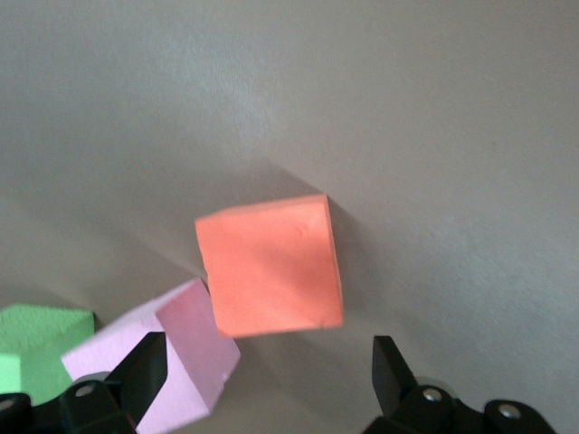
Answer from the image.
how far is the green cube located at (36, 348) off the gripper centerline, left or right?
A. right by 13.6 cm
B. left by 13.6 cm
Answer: B. left by 13.6 cm
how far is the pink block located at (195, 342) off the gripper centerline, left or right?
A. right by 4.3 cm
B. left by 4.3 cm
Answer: B. left by 4.3 cm
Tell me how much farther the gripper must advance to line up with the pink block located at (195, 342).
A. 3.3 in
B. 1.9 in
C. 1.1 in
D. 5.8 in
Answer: C. 1.1 in
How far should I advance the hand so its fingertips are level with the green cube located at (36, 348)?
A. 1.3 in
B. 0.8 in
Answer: A. 1.3 in
